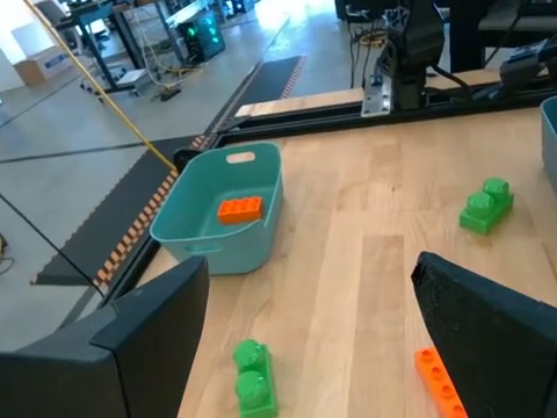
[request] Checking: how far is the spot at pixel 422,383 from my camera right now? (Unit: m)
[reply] 0.317
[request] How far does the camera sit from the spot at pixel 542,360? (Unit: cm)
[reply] 6.1
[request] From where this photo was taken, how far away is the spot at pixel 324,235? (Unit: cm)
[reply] 49.3
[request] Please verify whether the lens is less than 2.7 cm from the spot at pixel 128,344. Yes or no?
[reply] No.
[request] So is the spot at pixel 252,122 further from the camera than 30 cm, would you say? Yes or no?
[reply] Yes.
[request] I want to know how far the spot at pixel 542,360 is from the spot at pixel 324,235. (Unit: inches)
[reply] 17.0
